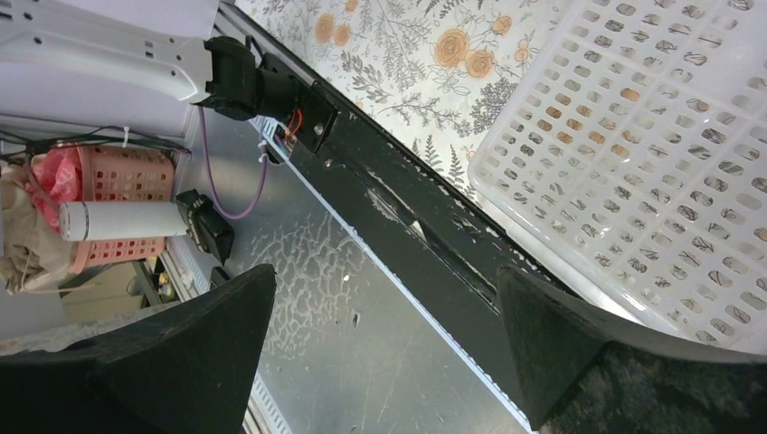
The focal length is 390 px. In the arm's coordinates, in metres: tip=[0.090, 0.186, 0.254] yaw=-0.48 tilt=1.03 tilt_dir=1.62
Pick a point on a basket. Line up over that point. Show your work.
Basket: at (619, 163)
Where the gripper would land: (533, 240)
Error right in the picture ~ 0.051 m
Error up in the picture ~ 0.049 m
Picture right, in the arm's axes = (cos(yaw), sin(yaw)) = (cos(-0.48), sin(-0.48)) = (0.887, -0.462)
Picture up, in the arm's axes = (-sin(yaw), cos(yaw)) = (0.462, 0.887)
Move = error right * picture right + error up * picture up = 0.051 * (0.887, -0.462) + 0.049 * (0.462, 0.887) = (0.068, 0.020) m
New position = tip + move = (0.090, 0.186) + (0.068, 0.020) = (0.158, 0.206) m
Distance to move = sqrt(0.068**2 + 0.020**2) = 0.071 m
Lined up to begin with (within 0.02 m)? 0.071 >= 0.02, so no
